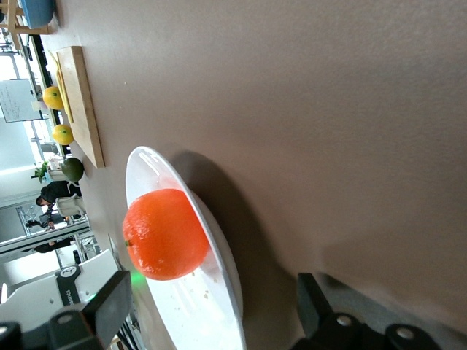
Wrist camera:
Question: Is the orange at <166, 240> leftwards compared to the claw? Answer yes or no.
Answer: yes

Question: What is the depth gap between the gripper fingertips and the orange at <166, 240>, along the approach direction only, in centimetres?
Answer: 3.9 cm

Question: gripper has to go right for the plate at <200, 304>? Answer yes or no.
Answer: no

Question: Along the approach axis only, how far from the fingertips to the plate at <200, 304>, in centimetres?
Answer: 11.3 cm

